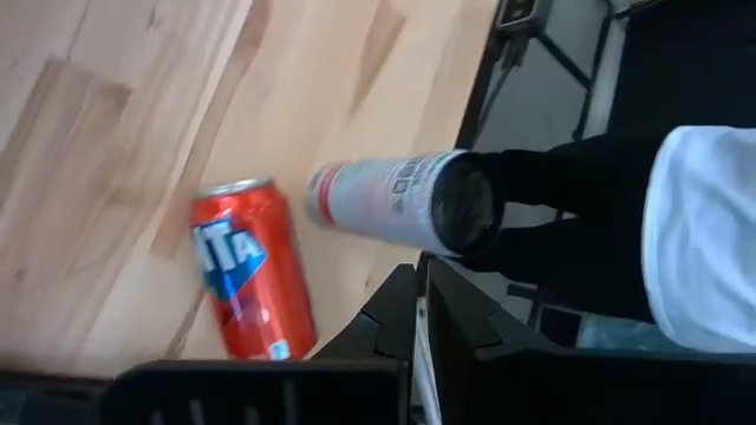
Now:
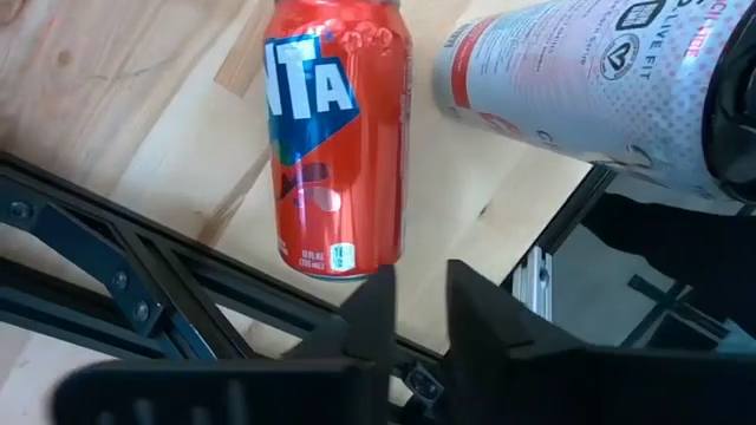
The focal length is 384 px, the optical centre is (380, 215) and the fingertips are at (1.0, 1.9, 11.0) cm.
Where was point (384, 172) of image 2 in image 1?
[291, 282]
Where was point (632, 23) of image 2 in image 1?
[398, 190]
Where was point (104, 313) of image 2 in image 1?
out of view
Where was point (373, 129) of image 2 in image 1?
[277, 258]
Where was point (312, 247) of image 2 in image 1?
[256, 351]
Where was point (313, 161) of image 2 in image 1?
[244, 293]
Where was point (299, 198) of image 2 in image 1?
[239, 320]
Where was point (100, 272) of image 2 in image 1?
out of view
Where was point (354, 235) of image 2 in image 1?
[284, 333]
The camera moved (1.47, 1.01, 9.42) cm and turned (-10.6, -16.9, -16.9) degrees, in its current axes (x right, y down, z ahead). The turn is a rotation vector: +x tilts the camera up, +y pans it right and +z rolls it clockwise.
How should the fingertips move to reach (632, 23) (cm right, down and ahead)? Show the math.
Same point in image 1: (398, 190)
Lens distortion: small
With the camera's turn undone = (398, 190) rotated by (10.6, 16.9, 16.9) degrees = (536, 138)
Disparity in y = 138 - 23 = 115 px
Pixels from centre = 138 - 215 = -77 px
Depth = (focal length * move down - pixels from centre * move ahead) / disparity = (384 * 1.01 - (-77) * 9.42) / 115 = (387.84 - (-725.34)) / 115 = 1113.18 / 115 = 9.7 cm
Right of the camera = (x - centre x) * depth / focal length = (632 - 380) * 9.7 / 384 = 6.4 cm
Down from the camera = (y - centre y) * depth / focal length = (23 - 215) * 9.7 / 384 = -4.8 cm
Offset = (right, down, depth) - fingertips = (6.4, -4.8, 9.7) - (1.0, 1.9, 11.0) = (5.4, -6.7, -1.3) cm
Between the fingers? no
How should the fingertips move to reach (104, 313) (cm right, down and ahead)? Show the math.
Same point in image 1: out of view, so can't triangulate
Estimated depth ≈ 20.0 cm
Right of the camera ≈ -14.6 cm
Down from the camera ≈ 5.2 cm
Offset = (right, down, depth) - fingertips = (-14.6, 5.2, 20.0) - (1.0, 1.9, 11.0) = (-15.6, 3.3, 9.0) cm
Between the fingers? no
